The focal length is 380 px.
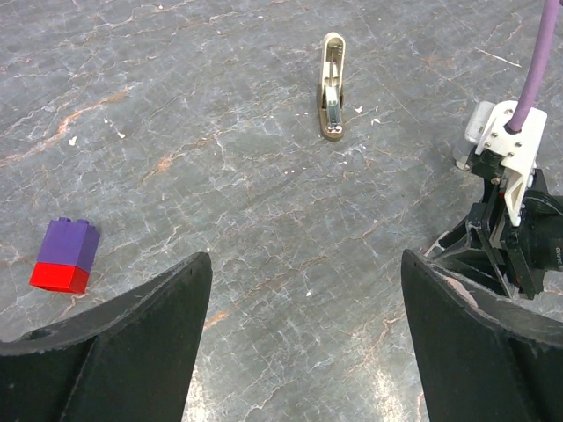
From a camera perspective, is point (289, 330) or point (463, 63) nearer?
point (289, 330)

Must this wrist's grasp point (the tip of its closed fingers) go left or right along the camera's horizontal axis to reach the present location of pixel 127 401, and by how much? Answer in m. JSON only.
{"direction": "left", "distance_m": 0.042}

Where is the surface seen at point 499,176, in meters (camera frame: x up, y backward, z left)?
(0.022, -0.231, -0.138)

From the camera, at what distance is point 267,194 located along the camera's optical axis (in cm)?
40.2

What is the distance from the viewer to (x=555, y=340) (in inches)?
2.38

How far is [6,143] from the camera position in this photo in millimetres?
400

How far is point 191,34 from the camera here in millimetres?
469

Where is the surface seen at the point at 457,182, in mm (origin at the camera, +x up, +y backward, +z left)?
(33, -425, -204)

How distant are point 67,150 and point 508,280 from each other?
17.00 inches

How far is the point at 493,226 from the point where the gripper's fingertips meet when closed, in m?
0.180

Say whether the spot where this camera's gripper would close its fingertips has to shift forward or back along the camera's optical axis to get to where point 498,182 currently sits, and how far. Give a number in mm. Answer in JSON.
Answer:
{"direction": "forward", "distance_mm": 115}

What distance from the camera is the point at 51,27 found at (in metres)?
0.455

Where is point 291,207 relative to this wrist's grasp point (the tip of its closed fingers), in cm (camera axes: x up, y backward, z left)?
(2.2, -25.0, -0.2)

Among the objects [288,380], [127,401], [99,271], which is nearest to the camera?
[127,401]

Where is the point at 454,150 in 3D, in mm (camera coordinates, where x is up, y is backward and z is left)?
(71, -436, -205)

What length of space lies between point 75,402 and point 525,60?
62.5cm

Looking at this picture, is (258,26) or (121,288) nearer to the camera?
(121,288)

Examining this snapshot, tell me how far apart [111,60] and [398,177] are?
1.155 feet

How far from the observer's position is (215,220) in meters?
0.388

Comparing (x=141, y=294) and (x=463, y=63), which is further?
(x=463, y=63)

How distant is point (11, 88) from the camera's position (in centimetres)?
42.3

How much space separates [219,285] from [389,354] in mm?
174

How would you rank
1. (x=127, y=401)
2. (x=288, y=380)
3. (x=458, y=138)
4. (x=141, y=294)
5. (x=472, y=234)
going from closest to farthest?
(x=127, y=401), (x=141, y=294), (x=472, y=234), (x=288, y=380), (x=458, y=138)

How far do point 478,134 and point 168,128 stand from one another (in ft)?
1.027

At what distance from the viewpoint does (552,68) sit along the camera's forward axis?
502 millimetres

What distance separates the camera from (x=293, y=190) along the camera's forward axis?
1.330 feet

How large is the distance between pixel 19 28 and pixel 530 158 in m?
0.534
